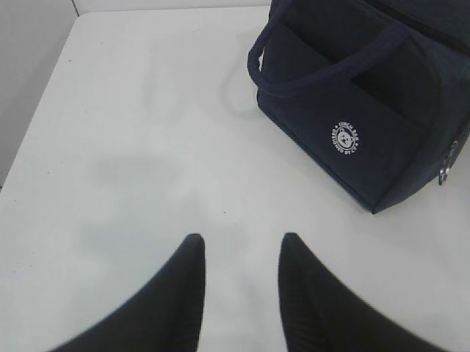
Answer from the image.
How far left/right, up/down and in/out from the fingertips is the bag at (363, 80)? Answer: 11 centimetres to the right, 3 centimetres up, 23 centimetres forward
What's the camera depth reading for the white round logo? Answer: Approx. 37 centimetres
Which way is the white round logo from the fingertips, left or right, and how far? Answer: 11 centimetres to the right
